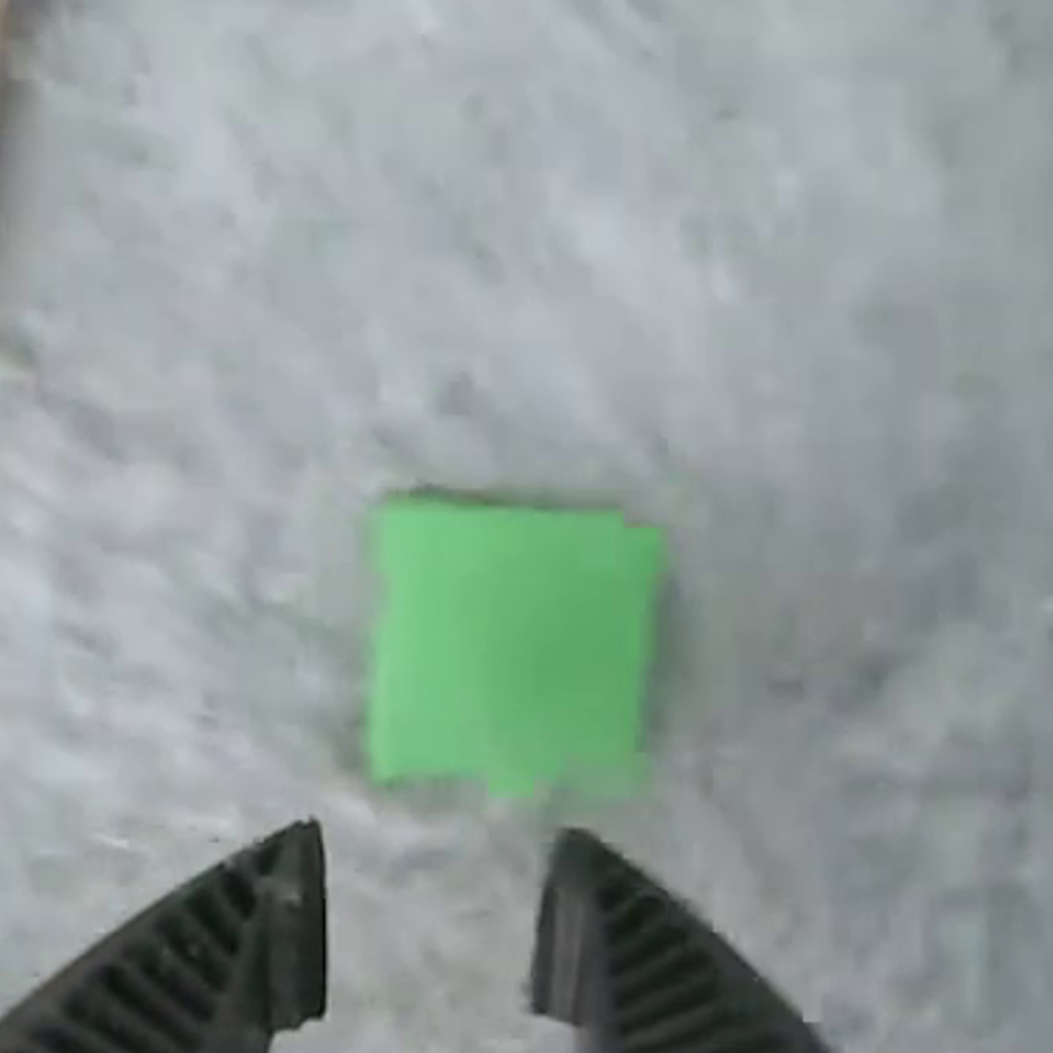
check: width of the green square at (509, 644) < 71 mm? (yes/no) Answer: yes
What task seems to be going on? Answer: The gripper seems to be approaching a green square, perhaps to pick it up.
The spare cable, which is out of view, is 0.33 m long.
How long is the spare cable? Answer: 0.33 m
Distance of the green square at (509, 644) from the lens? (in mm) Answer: From the viewpoint of this photo, the green square at (509, 644) is 166 mm away.
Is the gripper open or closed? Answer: It is open.
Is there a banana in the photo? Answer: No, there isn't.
